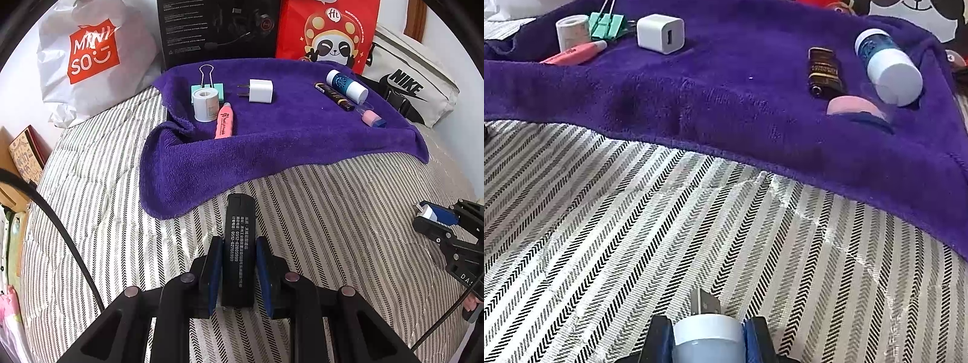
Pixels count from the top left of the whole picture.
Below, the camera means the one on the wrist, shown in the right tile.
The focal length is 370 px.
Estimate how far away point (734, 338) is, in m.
0.10
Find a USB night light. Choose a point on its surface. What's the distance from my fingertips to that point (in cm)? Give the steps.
Where the fingertips would meet: pixel (711, 336), depth ≈ 12.9 cm
USB night light: pixel (708, 358), depth ≈ 9.8 cm
Forward = object depth − fingertip depth = 9.8 − 12.9 = -3.1 cm
Right of the fingertips ≈ -0.1 cm
Down from the fingertips ≈ -0.2 cm
Straight-line distance = √(forward² + right² + down²) = √((-3.1)² + (-0.1)² + (-0.2)²) = 3.1 cm
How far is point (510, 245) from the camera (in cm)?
15.1
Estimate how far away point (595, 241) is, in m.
0.15
